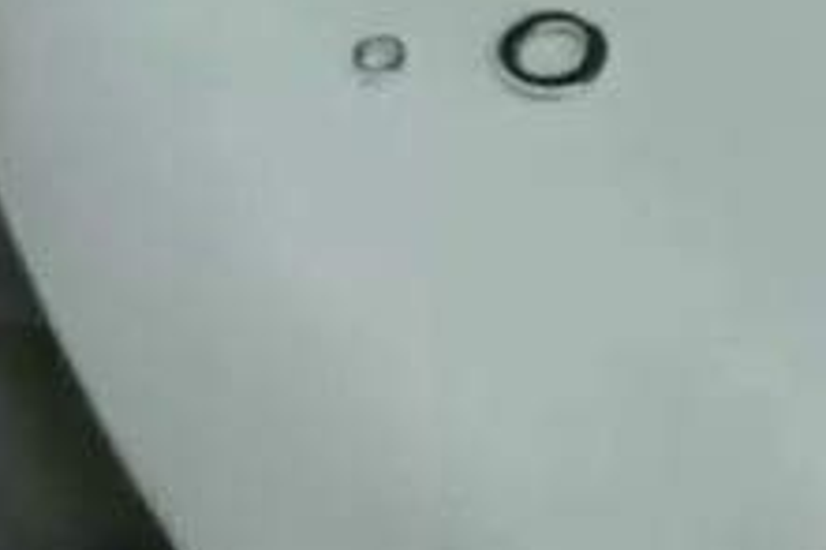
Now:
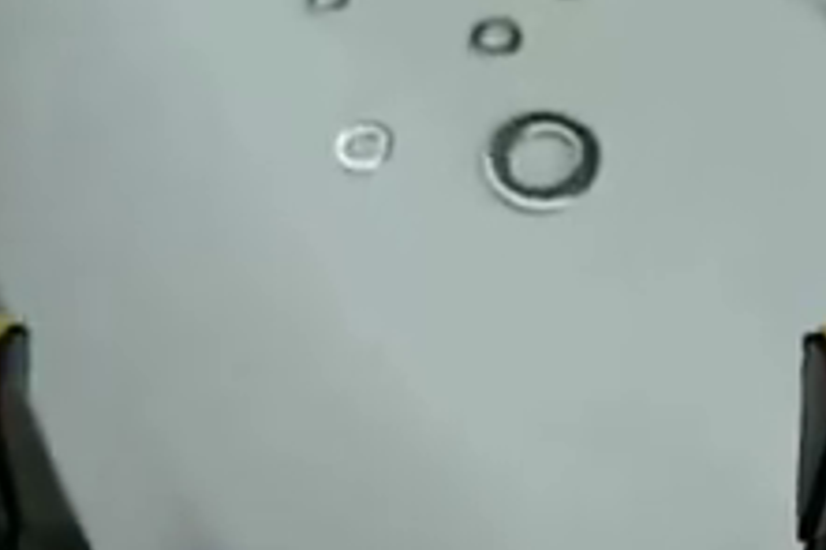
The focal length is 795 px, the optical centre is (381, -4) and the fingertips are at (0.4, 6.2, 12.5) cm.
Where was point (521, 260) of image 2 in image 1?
[534, 151]
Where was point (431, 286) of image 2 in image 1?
[453, 174]
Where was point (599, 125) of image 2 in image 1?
[602, 20]
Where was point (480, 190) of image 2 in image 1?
[492, 83]
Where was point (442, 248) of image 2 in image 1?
[456, 148]
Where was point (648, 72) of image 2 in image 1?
out of view
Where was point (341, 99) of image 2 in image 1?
[349, 21]
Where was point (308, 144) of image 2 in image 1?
[320, 61]
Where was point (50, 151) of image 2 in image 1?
[64, 101]
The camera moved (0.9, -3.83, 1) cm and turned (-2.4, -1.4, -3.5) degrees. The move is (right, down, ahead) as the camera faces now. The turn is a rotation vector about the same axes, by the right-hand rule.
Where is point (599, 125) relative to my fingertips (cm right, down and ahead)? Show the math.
Same point in image 1: (602, 20)
Lens distortion: small
Without the rotation = (602, 20) rotated by (2.4, 1.4, 3.5) degrees = (622, 1)
Parallax in y = 1 - 125 = -124 px
Pixels from centre = 1 - (-4) = 5 px
Depth = (focal length · move down - pixels from centre · move ahead) / parallax = (795 · (-3.83) - 5 · 1) / (-124) = (-3044.85 - 5) / (-124) = -3049.85 / (-124) = 24.6 cm
Right of the camera ≈ 7.0 cm
Down from the camera ≈ 4.1 cm
Offset = (right, down, depth) - fingertips = (7.0, 4.1, 24.6) - (0.4, 6.2, 12.5) = (6.6, -2.1, 12.1) cm
Between the fingers? no
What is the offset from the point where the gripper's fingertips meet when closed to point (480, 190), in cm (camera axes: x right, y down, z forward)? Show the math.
Same point in image 1: (492, 83)
Lens distortion: small
Without the rotation = (492, 83) rotated by (2.4, 1.4, 3.5) degrees = (507, 57)
Parallax in y = 57 - 190 = -133 px
Pixels from centre = 57 - (-4) = 61 px
Depth = (focal length · move down - pixels from centre · move ahead) / parallax = (795 · (-3.83) - 61 · 1) / (-133) = (-3044.85 - 61) / (-133) = -3105.85 / (-133) = 23.4 cm
Right of the camera ≈ 3.0 cm
Down from the camera ≈ 5.8 cm
Offset = (right, down, depth) - fingertips = (3.0, 5.8, 23.4) - (0.4, 6.2, 12.5) = (2.6, -0.4, 10.9) cm
Between the fingers? no
